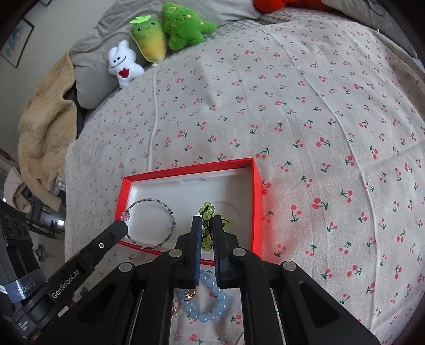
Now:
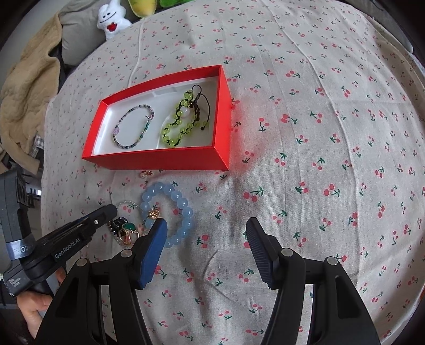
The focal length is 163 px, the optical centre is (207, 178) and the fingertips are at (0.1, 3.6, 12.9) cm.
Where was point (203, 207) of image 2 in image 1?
[237, 293]
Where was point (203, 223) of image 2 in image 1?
[237, 305]
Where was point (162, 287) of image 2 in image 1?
out of view
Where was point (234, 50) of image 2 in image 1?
[259, 115]
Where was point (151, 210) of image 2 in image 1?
[187, 291]
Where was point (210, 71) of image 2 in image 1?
[242, 163]
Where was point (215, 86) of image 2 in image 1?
[249, 180]
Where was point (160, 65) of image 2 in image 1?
[181, 132]
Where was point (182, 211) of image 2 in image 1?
[217, 295]
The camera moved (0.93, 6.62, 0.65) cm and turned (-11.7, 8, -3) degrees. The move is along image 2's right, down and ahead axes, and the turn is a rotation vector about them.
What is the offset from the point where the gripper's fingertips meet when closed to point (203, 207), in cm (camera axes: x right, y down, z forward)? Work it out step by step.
Same point in image 1: (237, 293)
Lens distortion: too large to triangulate
Depth by eye ≈ 16.4 cm
Right of the camera = (x - centre x) * depth / focal length = (203 - 207) * 16.4 / 163 = -0.4 cm
Down from the camera = (y - centre y) * depth / focal length = (207 - 178) * 16.4 / 163 = 2.9 cm
Offset = (right, down, depth) - fingertips = (-0.4, 2.9, 16.4) - (0.1, 3.6, 12.9) = (-0.5, -0.7, 3.5) cm
Between the fingers? no
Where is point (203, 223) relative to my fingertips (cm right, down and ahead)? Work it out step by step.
Same point in image 1: (237, 305)
Lens distortion: too large to triangulate
Depth by eye ≈ 16.0 cm
Right of the camera = (x - centre x) * depth / focal length = (203 - 207) * 16.0 / 163 = -0.4 cm
Down from the camera = (y - centre y) * depth / focal length = (223 - 178) * 16.0 / 163 = 4.4 cm
Offset = (right, down, depth) - fingertips = (-0.4, 4.4, 16.0) - (0.1, 3.6, 12.9) = (-0.5, 0.8, 3.1) cm
Between the fingers? no
